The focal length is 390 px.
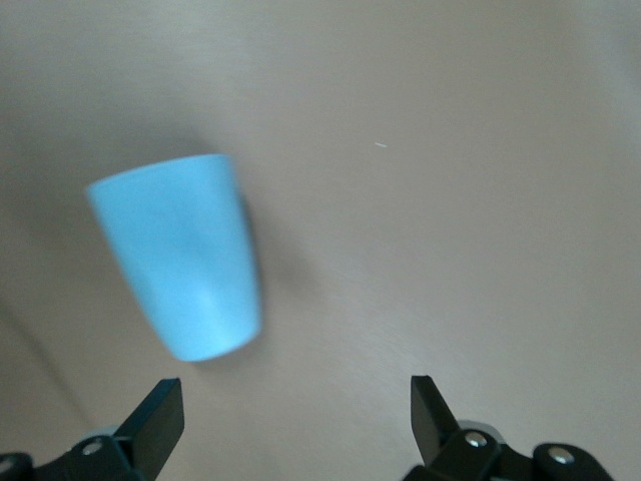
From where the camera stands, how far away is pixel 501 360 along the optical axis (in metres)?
0.287

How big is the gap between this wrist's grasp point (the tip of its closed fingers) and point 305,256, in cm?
11.3

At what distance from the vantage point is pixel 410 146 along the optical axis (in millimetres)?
272

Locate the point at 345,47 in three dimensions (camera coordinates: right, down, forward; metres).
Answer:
(0.015, -0.133, 0.264)

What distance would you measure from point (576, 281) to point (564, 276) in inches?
0.43

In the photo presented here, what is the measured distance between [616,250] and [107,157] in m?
0.373

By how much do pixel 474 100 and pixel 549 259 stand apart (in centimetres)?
13.0

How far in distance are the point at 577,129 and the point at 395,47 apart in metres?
0.151

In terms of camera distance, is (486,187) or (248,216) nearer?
(248,216)

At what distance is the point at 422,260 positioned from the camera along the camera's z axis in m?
0.277

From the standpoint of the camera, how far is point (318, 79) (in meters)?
0.262

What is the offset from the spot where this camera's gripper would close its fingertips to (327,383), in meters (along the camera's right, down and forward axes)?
(0.014, 0.039, 0.107)

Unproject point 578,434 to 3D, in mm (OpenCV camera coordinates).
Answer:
(197, 148, 296)

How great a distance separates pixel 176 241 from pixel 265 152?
0.307 ft

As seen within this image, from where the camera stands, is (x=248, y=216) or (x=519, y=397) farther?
(x=519, y=397)

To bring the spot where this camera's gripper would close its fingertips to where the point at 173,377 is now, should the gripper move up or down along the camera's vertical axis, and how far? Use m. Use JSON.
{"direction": "down", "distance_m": 0.030}

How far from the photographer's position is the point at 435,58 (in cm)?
27.3

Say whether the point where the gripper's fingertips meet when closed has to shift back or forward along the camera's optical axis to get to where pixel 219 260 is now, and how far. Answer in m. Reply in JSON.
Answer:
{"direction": "forward", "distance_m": 0.046}

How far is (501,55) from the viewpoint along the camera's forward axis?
279 mm

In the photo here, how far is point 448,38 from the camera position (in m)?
0.273

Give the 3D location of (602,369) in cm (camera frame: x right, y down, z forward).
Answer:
(21.7, 9.9, 29.7)

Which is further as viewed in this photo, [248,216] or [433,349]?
[433,349]

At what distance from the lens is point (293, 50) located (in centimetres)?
26.0

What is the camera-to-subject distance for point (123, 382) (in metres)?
0.252

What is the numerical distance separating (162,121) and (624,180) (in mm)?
340
